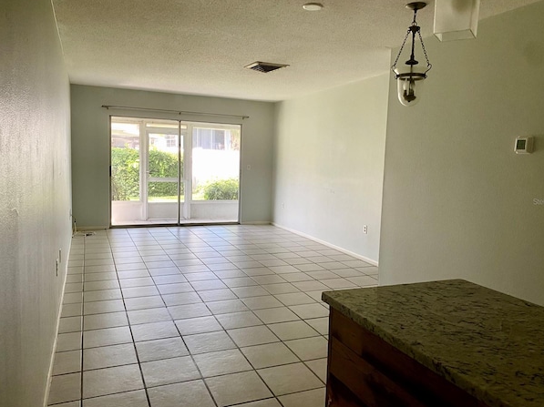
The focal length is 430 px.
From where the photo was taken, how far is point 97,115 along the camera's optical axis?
7149 mm

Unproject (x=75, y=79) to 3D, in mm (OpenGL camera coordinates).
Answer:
(-2941, 1852, -6441)

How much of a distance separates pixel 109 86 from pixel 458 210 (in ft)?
19.1

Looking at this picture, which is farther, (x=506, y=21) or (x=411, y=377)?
(x=506, y=21)

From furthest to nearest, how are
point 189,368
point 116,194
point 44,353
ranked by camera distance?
point 116,194 → point 189,368 → point 44,353

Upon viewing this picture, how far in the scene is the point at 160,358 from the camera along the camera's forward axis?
8.95ft

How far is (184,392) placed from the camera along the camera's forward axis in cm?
234

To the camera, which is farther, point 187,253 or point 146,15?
point 187,253

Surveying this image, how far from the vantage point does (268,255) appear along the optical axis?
5766 mm

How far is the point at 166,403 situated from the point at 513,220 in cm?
245

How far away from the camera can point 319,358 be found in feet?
9.18

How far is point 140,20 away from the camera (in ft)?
11.3

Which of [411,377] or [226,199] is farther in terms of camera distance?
[226,199]

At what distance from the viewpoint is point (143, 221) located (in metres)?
8.38

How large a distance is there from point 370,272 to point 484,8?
301cm

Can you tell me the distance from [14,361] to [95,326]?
2.05m

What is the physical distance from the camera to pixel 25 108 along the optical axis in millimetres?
1607

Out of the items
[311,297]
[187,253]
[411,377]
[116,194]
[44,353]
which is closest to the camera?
[411,377]

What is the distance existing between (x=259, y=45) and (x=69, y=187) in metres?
3.69

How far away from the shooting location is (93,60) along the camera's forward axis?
499 centimetres

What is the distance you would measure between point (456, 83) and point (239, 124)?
5306 millimetres

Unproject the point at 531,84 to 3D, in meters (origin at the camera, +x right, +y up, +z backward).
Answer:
(1.69, 0.77, -2.77)

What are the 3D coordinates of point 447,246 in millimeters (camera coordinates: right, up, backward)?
(1398, -340, -3405)
